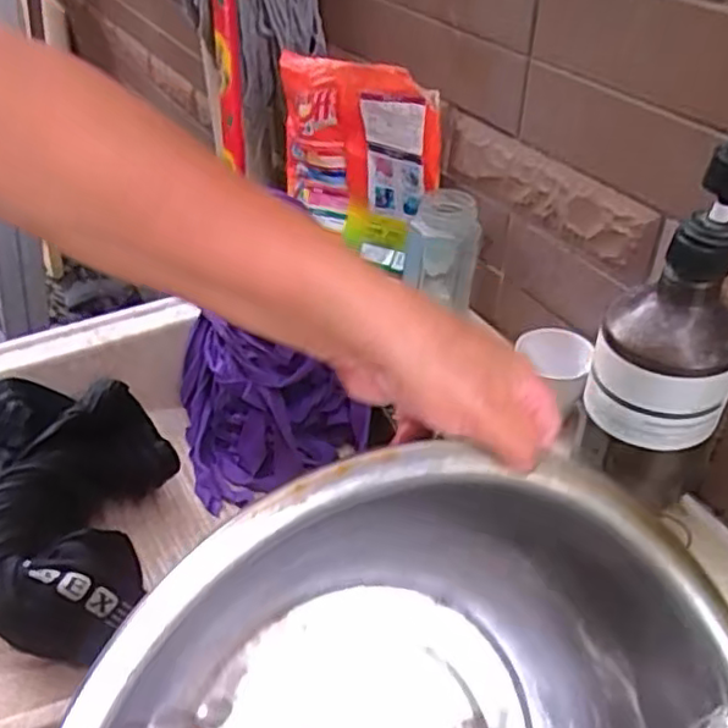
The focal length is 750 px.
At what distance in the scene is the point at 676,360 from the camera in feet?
1.457

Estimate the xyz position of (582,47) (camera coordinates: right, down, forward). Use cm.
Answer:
(14.5, -21.2, 53.8)

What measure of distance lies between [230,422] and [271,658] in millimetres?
303

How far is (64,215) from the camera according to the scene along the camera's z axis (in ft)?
1.052

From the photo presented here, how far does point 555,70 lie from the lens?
563mm

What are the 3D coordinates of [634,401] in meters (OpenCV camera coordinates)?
(0.165, 0.024, 0.476)

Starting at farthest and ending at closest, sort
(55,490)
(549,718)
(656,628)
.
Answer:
1. (55,490)
2. (549,718)
3. (656,628)

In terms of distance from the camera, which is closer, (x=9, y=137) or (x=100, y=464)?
(x=9, y=137)

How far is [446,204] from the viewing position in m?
0.683

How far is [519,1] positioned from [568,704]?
1.594 ft

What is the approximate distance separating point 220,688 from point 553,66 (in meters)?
0.476

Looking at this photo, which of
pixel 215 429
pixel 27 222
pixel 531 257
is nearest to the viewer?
pixel 27 222

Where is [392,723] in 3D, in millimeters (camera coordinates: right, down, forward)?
(18, 230, 464)

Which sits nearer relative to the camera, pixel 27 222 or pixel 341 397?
pixel 27 222

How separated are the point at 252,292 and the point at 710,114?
311 mm

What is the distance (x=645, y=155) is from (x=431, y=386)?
282mm

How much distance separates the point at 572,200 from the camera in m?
0.585

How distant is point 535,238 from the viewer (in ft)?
2.093

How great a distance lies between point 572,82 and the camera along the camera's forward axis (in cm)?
55.4

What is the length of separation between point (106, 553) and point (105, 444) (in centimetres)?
11.6

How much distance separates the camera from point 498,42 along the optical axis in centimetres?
60.2

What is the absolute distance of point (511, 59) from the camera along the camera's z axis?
1.950 ft

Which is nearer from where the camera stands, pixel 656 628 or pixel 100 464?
pixel 656 628
